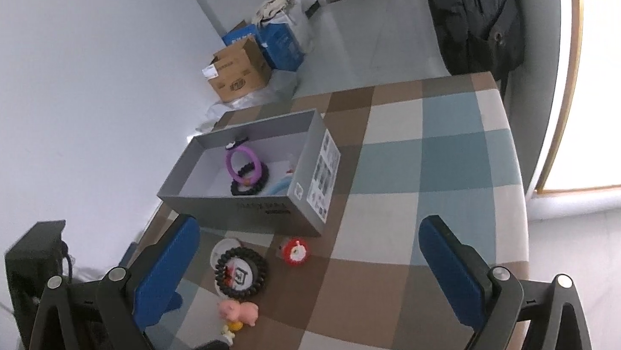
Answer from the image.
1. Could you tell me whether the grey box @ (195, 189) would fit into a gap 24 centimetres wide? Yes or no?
yes
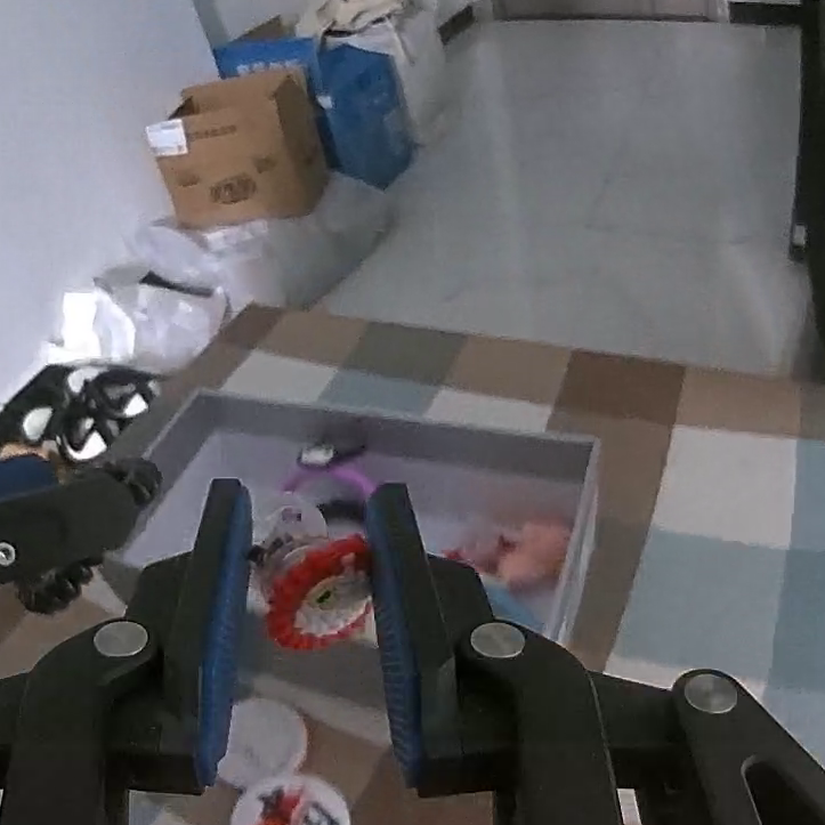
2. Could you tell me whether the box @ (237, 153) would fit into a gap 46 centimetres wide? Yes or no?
yes
